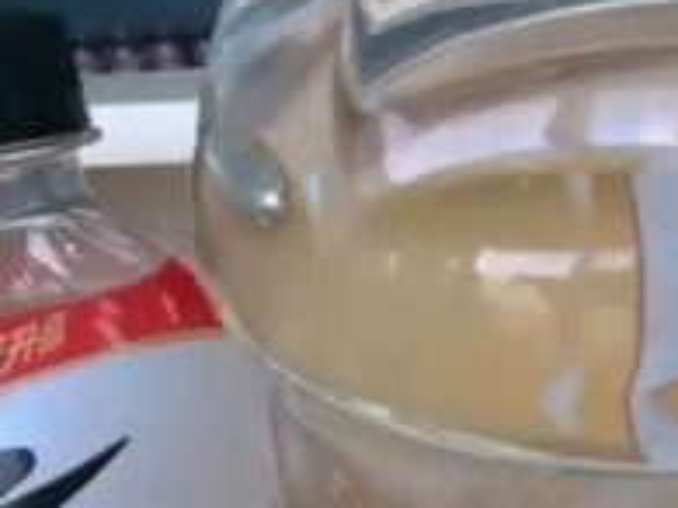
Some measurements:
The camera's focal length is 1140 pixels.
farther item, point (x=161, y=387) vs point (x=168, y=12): point (x=168, y=12)
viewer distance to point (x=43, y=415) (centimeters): 15.3
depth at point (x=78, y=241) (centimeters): 16.7
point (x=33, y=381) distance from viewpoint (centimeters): 15.5
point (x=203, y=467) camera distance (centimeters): 16.2
